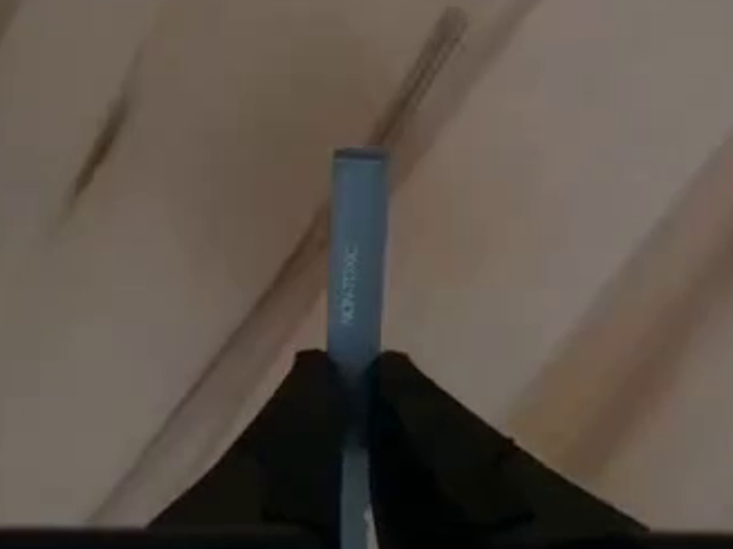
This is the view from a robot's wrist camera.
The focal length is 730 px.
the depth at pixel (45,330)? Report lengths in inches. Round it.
Around 5 in
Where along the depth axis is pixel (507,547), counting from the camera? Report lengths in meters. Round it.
Around 0.06 m
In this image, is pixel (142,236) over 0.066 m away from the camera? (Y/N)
Y
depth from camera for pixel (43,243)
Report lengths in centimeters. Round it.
Around 12 cm
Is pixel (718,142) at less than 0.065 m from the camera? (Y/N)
N
